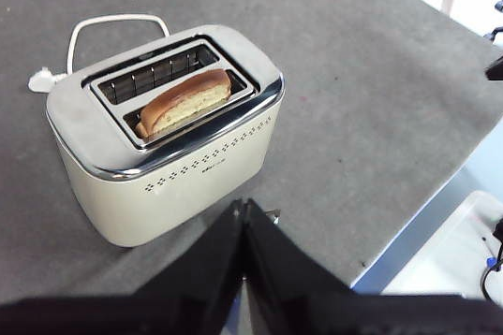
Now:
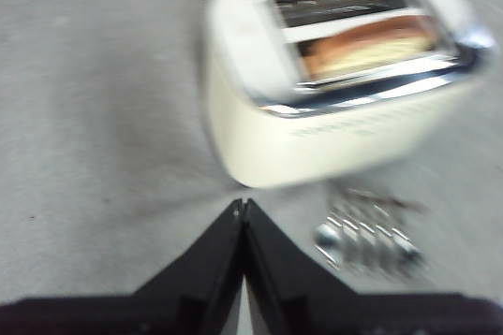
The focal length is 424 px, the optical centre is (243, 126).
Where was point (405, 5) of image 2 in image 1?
[212, 59]
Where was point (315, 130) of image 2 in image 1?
[163, 180]
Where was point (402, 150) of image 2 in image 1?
[255, 171]
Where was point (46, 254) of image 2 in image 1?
out of view
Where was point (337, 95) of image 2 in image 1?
[170, 148]
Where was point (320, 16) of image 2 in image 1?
[146, 86]
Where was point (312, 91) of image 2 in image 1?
[149, 150]
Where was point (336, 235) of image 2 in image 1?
hidden
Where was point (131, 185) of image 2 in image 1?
[19, 285]
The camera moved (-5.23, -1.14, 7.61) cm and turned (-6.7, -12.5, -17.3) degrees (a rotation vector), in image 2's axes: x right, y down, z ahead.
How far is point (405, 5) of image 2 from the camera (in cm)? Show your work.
Same point in image 1: (212, 59)
Lens distortion: small
With the camera's turn undone = (212, 59) rotated by (6.7, 12.5, 17.3) degrees = (334, 14)
Parallax in x = 334 - 405 = -71 px
Pixels from centre = 334 - 243 = 91 px
Depth = (focal length · move right - pixels from centre · move ahead) / parallax = (424 · (-5.23) - 91 · 7.61) / (-71) = (-2217.52 - 692.51) / (-71) = -2910.03 / (-71) = 41.0 cm
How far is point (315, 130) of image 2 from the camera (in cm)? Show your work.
Same point in image 1: (163, 180)
Lens distortion: small
With the camera's turn undone = (163, 180) rotated by (6.7, 12.5, 17.3) degrees = (251, 118)
Parallax in x = 251 - 315 = -64 px
Pixels from centre = 251 - 243 = 8 px
Depth = (focal length · move right - pixels from centre · move ahead) / parallax = (424 · (-5.23) - 8 · 7.61) / (-64) = (-2217.52 - 60.88) / (-64) = -2278.4 / (-64) = 35.6 cm
